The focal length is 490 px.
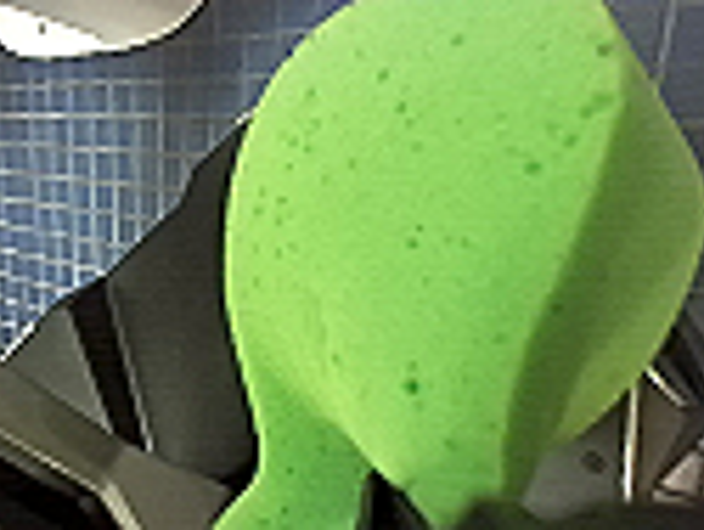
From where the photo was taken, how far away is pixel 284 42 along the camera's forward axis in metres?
0.62

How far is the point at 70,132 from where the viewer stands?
833mm

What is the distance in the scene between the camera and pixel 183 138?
0.72 m

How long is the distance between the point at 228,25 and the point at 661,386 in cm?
64.5

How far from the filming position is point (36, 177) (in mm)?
895

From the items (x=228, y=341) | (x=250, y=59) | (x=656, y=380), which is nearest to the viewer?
(x=656, y=380)

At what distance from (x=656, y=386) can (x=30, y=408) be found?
33.2 cm

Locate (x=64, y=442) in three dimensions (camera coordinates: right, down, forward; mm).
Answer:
(-164, 102, 272)

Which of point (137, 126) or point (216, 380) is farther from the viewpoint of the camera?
point (137, 126)

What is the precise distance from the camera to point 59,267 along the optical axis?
0.90m

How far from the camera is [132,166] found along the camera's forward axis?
778mm

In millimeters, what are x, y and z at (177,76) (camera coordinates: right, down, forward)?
(-255, -276, 709)

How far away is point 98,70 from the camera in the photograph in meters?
0.78

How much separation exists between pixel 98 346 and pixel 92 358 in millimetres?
12

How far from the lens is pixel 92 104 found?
798 mm

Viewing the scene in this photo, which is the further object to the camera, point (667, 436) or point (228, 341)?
point (228, 341)

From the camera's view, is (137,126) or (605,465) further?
(137,126)

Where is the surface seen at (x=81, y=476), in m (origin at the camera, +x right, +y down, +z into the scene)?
(-0.153, 0.120, 0.269)

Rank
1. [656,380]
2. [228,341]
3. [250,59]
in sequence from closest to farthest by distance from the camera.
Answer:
[656,380], [228,341], [250,59]

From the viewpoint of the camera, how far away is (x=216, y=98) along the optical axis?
26.94 inches

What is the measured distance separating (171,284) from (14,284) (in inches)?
29.20

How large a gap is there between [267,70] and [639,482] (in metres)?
0.59

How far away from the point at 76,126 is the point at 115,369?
21.37 inches
